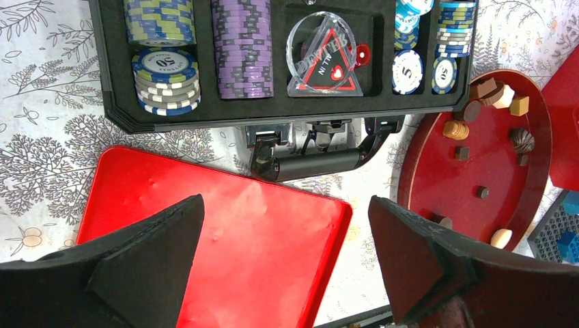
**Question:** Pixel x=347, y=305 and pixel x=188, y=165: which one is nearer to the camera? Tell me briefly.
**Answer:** Pixel x=188, y=165 sits closer.

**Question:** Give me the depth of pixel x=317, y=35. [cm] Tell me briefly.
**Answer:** Estimated at 22.1cm.

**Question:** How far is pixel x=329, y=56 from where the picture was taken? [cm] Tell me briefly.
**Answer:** It's 22.8cm away.

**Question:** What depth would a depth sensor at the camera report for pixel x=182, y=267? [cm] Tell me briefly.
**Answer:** It's 12.0cm away.

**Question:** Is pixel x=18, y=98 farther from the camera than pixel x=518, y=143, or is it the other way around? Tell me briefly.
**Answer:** It would be pixel x=518, y=143.

